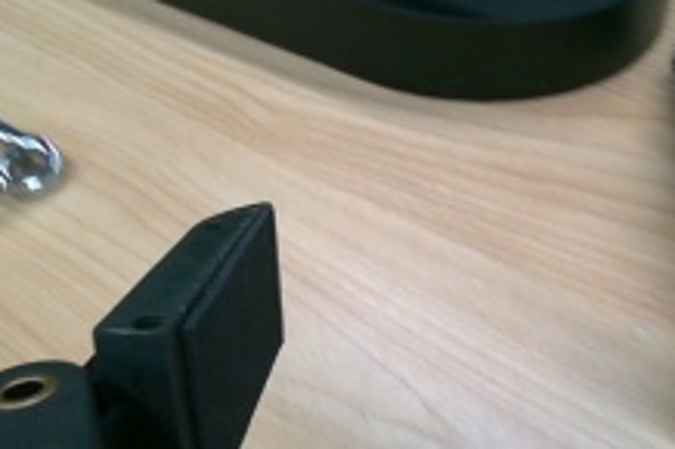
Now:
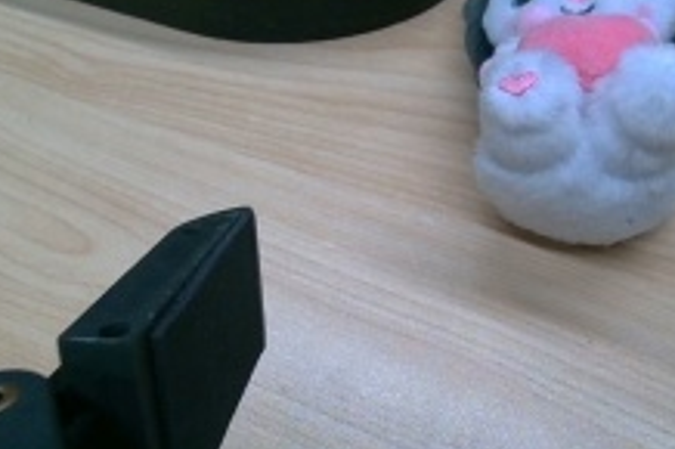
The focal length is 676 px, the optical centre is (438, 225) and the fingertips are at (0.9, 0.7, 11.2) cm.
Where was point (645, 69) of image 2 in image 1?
out of view
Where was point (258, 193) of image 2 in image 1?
[453, 281]
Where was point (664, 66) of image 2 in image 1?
out of view
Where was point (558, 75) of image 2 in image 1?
out of view
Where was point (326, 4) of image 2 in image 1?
[521, 65]
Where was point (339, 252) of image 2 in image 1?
[543, 364]
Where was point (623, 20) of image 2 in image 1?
out of view
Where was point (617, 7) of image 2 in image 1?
out of view
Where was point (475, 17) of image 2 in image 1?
out of view
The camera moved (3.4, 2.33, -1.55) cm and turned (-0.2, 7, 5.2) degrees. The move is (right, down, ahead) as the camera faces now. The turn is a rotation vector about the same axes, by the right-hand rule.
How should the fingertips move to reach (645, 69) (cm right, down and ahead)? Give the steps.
In image 1: out of view, so can't triangulate
Depth ≈ 14.0 cm
Right of the camera = (x - centre x) × depth / focal length = (645 - 438) × 14.0 / 676 = 4.3 cm
Down from the camera = (y - centre y) × depth / focal length = (69 - 225) × 14.0 / 676 = -3.2 cm
From the fingertips = (right, down, depth) - fingertips = (4.3, -3.2, 14.0) - (0.9, 0.7, 11.2) = (3.4, -3.9, 2.8) cm
Between the fingers? no
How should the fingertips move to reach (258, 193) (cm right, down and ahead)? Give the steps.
In image 1: (453, 281)
Lens distortion: small
Without the rotation = (453, 281) rotated by (0.2, -7, -5.2) degrees = (375, 281)
Shift in x = 375 - 258 = 117 px
Pixels from centre = 375 - 438 = -63 px
Depth = (focal length × move right - pixels from centre × move ahead) / shift = (676 × 3.4 - (-63) × (-1.55)) / 117 = (2298.4 - 97.65) / 117 = 2200.75 / 117 = 18.8 cm
Right of the camera = (x - centre x) × depth / focal length = (258 - 438) × 18.8 / 676 = -5.0 cm
Down from the camera = (y - centre y) × depth / focal length = (193 - 225) × 18.8 / 676 = -0.9 cm
From the fingertips = (right, down, depth) - fingertips = (-5.0, -0.9, 18.8) - (0.9, 0.7, 11.2) = (-5.9, -1.6, 7.6) cm
Between the fingers? no
